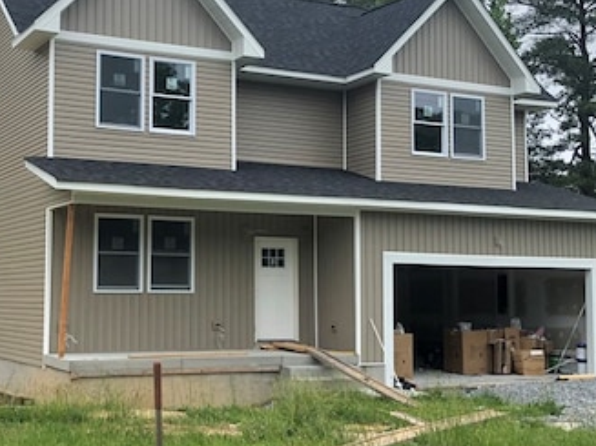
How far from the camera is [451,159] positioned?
18575 mm

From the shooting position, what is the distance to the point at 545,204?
18170 millimetres

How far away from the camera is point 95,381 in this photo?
13.2 meters

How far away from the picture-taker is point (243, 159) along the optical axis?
57.7 ft

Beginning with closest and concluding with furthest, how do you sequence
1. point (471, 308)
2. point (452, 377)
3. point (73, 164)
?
1. point (73, 164)
2. point (452, 377)
3. point (471, 308)

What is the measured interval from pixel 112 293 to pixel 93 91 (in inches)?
136

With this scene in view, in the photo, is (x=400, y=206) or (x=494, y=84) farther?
(x=494, y=84)

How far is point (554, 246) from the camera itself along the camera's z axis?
18.4 meters

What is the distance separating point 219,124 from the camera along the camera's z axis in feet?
53.2

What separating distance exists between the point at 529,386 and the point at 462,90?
19.9 feet

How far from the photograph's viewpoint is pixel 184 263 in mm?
15343

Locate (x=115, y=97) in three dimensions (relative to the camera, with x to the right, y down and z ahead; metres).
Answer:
(-3.13, -2.17, 15.30)

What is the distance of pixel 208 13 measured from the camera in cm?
1625

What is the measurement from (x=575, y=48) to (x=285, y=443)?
123 ft

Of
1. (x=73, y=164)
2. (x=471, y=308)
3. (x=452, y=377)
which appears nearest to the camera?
(x=73, y=164)

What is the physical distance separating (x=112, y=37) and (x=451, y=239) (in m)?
7.15

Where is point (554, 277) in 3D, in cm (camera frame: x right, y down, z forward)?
(559, 120, 2067)

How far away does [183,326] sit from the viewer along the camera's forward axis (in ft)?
49.9

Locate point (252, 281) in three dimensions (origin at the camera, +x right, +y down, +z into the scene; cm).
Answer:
(-82, 104, 1603)

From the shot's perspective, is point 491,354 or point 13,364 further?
point 491,354

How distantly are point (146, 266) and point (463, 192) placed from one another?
6.55m

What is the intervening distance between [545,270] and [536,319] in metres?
1.27

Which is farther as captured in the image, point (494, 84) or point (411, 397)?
point (494, 84)
